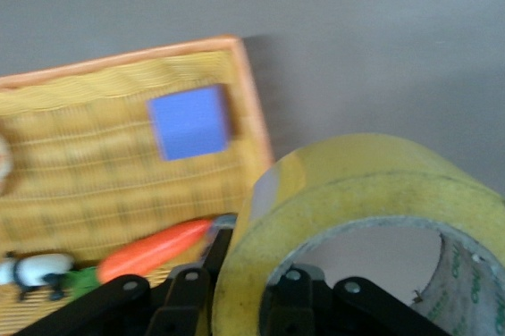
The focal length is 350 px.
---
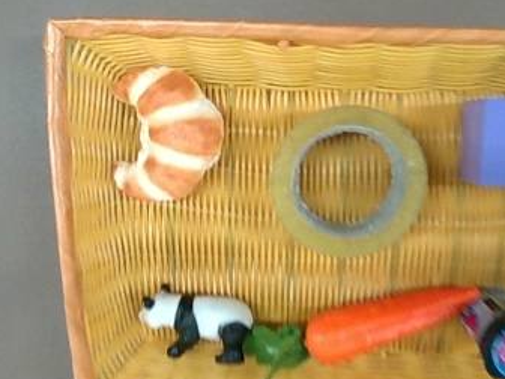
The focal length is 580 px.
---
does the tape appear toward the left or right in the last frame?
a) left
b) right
b) right

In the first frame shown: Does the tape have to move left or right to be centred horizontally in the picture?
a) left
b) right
a) left

